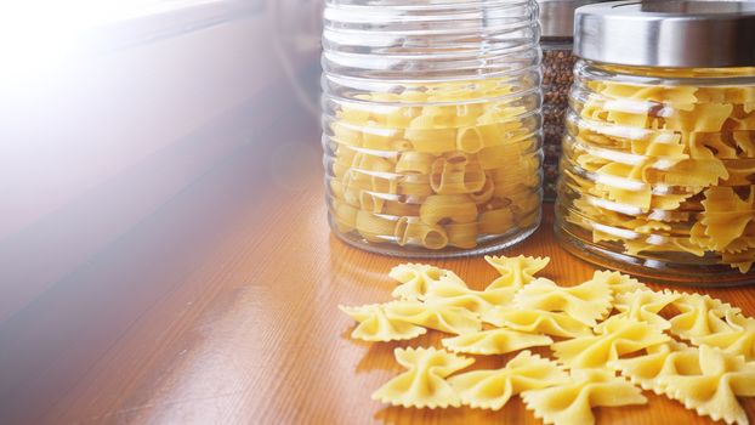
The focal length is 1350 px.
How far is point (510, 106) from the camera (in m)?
0.614
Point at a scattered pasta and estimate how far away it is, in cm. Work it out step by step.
Location: (507, 381)
Edge pixels: (458, 392), (562, 368)
Apparent size = sqrt((562 - 458)^2 + (392 - 368)^2) = 107 px
True size: about 3.9 cm
Depth = focal length * true size / apparent size = 1350 * 3.9 / 107 = 49.2 cm
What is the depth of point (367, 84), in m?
0.619
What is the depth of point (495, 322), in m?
0.534
